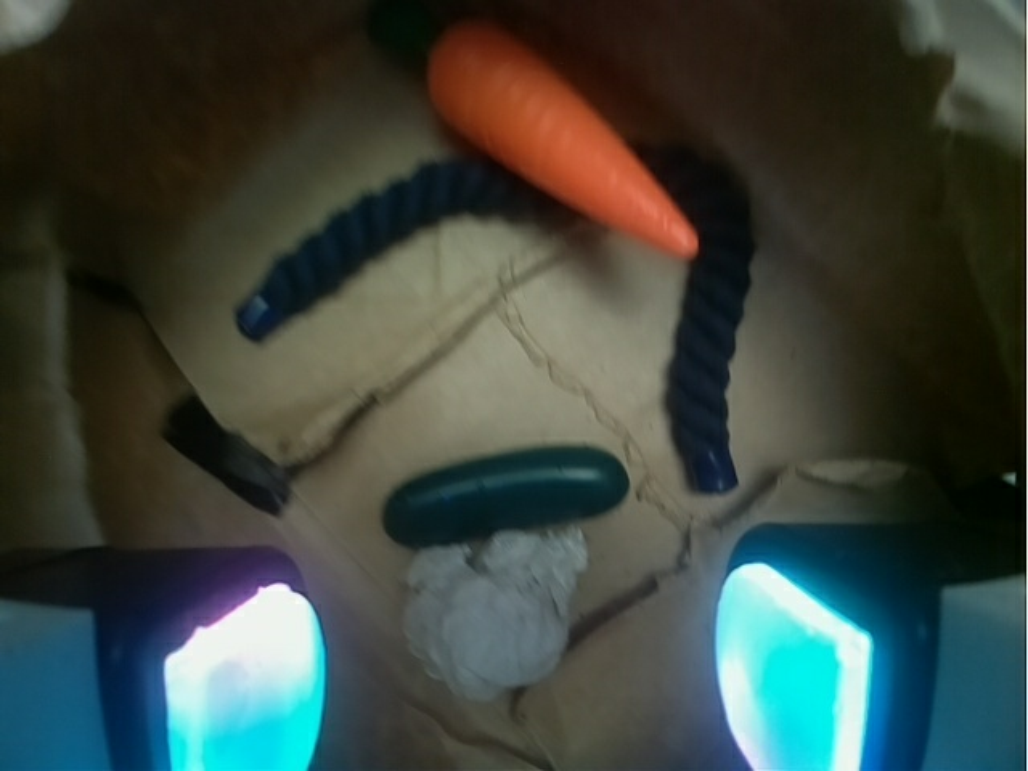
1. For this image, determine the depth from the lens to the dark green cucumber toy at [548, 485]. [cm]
Estimated at 15.5 centimeters.
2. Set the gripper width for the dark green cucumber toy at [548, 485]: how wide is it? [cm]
Around 2.1 centimeters, I'd say.
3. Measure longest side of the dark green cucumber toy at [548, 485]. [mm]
I'd say 75 millimeters.
